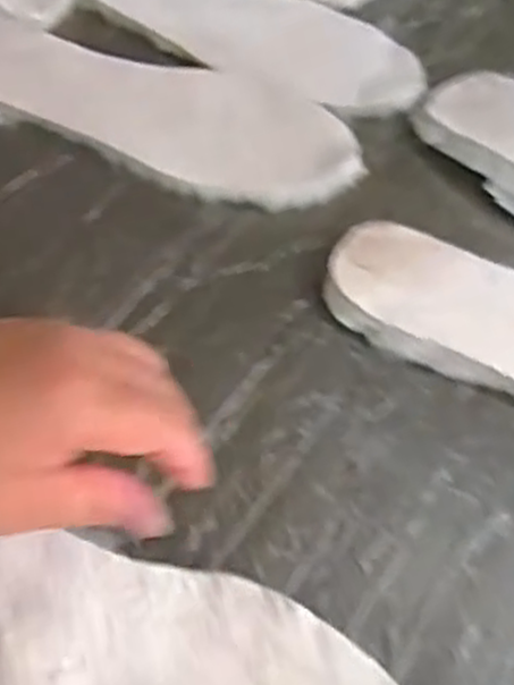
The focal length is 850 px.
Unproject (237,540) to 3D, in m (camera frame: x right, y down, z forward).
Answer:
(-0.009, 0.090, 0.409)

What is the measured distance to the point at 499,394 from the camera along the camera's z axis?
17.96 inches

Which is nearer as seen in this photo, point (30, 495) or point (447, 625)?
point (30, 495)

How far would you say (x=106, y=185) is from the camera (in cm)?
49.7

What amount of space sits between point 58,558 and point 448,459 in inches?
7.64

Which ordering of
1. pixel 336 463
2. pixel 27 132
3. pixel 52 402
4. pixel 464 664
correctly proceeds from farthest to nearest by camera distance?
pixel 27 132 → pixel 336 463 → pixel 464 664 → pixel 52 402

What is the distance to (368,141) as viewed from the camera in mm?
549

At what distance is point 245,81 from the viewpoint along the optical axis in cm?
54.2

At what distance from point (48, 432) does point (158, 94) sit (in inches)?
12.16

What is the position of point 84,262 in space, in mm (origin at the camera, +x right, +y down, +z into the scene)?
(-97, -46, 471)

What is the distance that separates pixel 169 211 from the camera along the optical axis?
49.5 centimetres

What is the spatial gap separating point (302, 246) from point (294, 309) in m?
0.04

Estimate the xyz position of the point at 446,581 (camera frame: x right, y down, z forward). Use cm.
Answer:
(8.7, 10.8, 41.1)

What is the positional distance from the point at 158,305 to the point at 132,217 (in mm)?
61

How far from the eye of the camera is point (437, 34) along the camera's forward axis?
601 mm

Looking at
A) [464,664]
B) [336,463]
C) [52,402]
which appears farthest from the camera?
[336,463]

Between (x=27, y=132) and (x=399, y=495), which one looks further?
(x=27, y=132)

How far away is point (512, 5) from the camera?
0.62 m

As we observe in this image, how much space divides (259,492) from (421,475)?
8.2 centimetres

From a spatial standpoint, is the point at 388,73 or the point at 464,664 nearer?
the point at 464,664

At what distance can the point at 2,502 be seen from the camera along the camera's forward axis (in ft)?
0.94

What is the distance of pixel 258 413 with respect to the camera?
441 millimetres

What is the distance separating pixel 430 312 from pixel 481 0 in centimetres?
29.7
